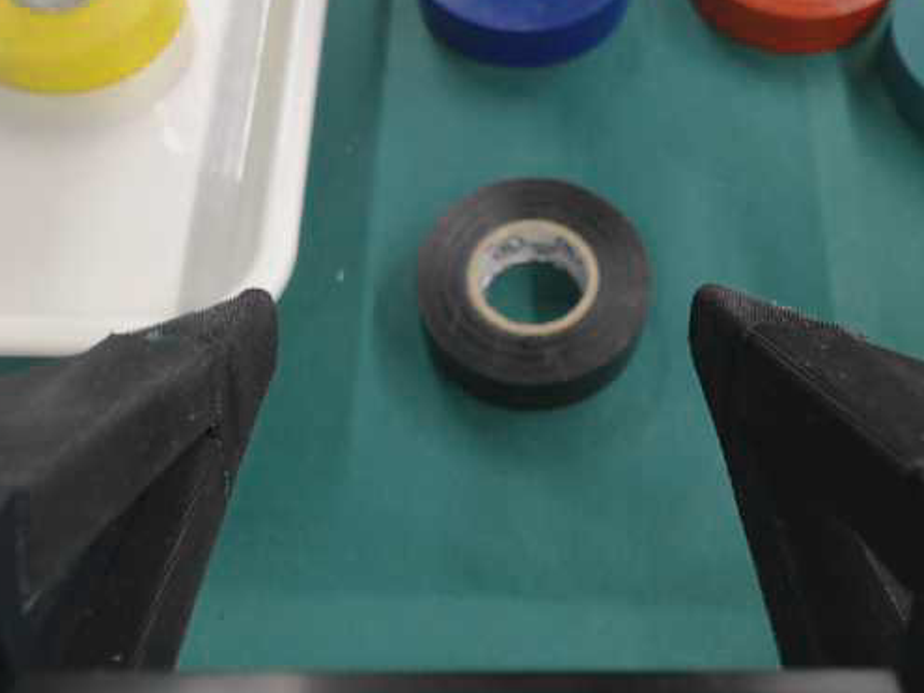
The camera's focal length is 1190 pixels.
Query: With the gripper opened to 8 cm, will the black tape fit between the fingers?
Result: Yes.
